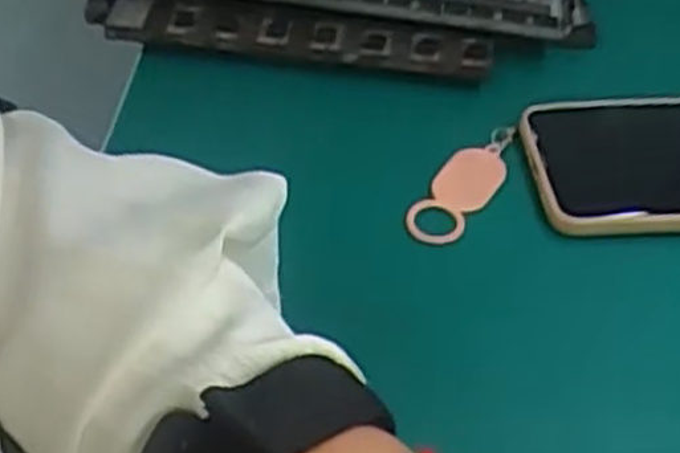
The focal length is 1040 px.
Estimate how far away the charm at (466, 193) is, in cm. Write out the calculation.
Opposite edges: (513, 126), (417, 242)
Real size ≈ 6.3 cm
Size in the image = √((513 - 417)² + (242 - 126)²) = 151 px
Distance = focal length × real size / size in the image = 1040 × 6.3 / 151 = 43.4 cm
